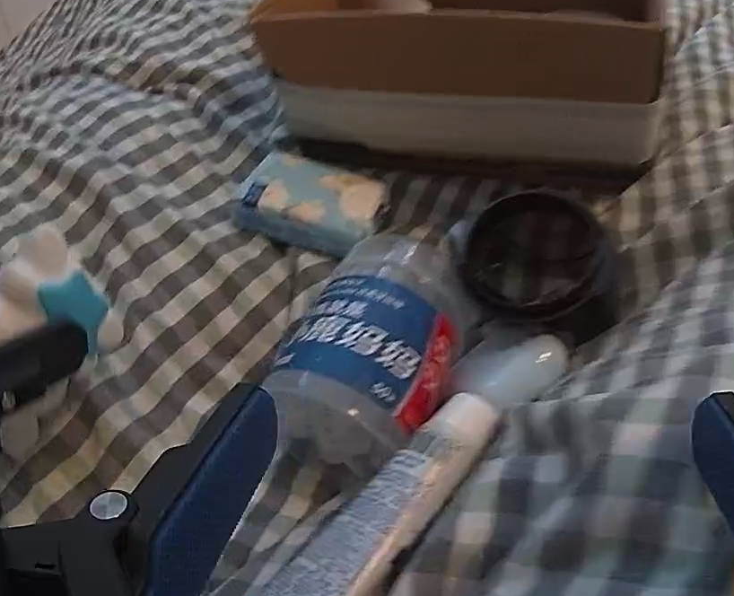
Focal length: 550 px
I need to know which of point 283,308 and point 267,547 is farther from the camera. point 283,308
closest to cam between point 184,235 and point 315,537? point 315,537
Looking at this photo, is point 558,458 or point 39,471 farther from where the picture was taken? point 39,471
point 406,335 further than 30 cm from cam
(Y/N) N
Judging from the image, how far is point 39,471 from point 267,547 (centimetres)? 8.7
